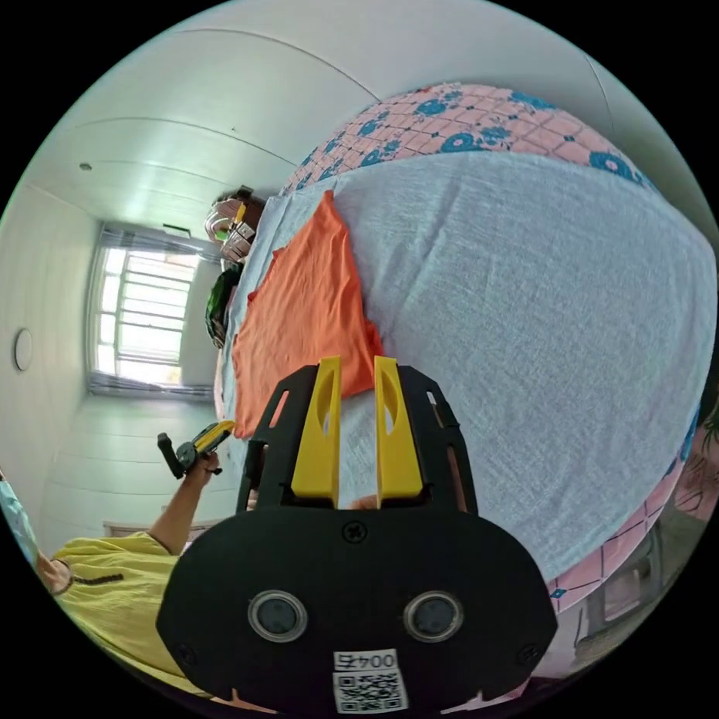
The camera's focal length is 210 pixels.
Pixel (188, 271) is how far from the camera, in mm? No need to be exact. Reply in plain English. Its depth is about 2082 millimetres.
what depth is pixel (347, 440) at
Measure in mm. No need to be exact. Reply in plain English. Around 222 millimetres.
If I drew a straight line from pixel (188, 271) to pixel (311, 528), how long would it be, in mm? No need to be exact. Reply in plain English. 3169 millimetres or so.
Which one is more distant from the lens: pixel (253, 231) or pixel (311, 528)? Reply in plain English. Pixel (253, 231) is further.
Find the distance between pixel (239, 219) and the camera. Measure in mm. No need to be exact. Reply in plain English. 959 millimetres, roughly.
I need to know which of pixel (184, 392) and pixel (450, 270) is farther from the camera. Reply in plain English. Pixel (184, 392) is more distant.
